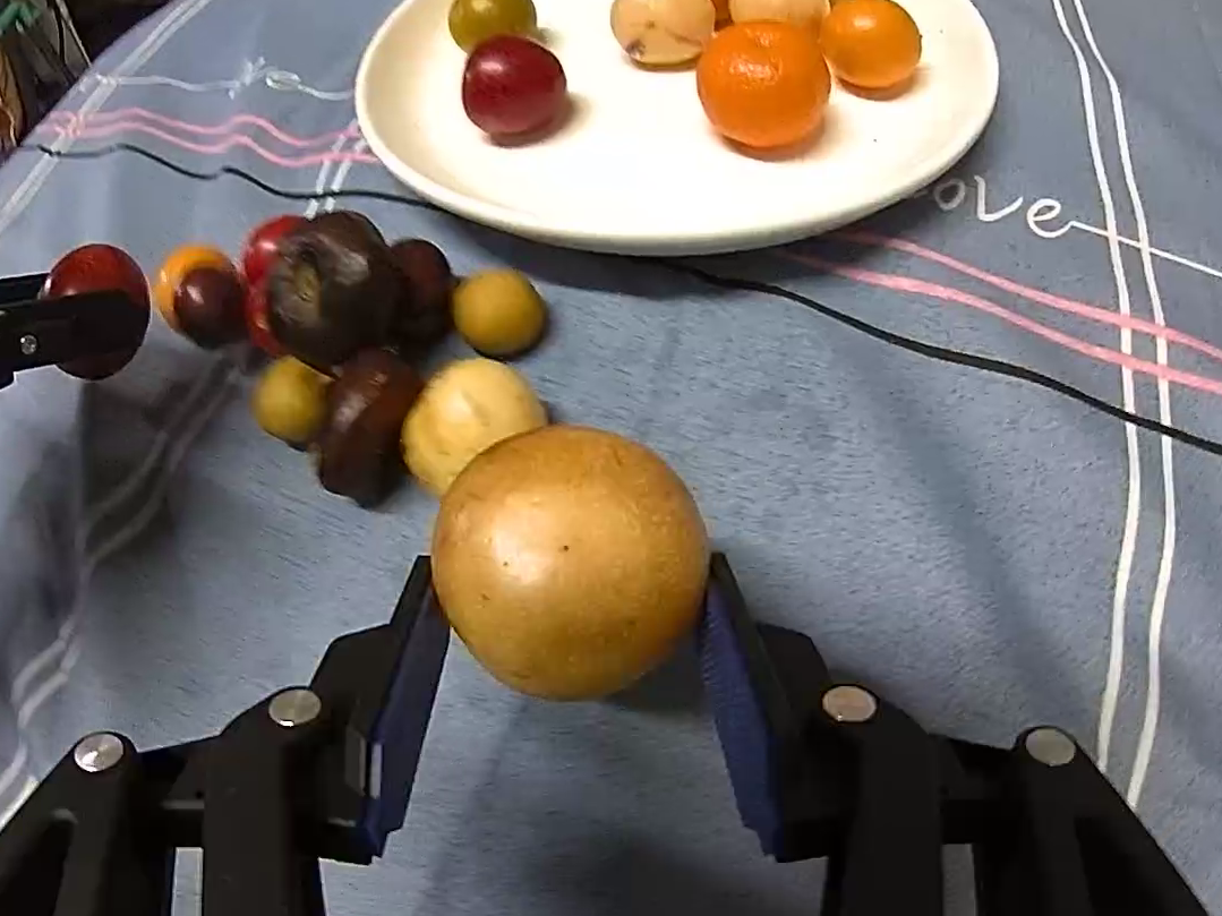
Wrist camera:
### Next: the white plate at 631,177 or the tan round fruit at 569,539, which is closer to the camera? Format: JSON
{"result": "tan round fruit"}

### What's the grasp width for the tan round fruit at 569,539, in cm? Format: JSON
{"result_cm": 4.3}

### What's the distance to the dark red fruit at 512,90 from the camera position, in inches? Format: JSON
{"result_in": 9.1}

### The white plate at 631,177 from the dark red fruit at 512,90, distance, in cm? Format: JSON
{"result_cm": 5.3}

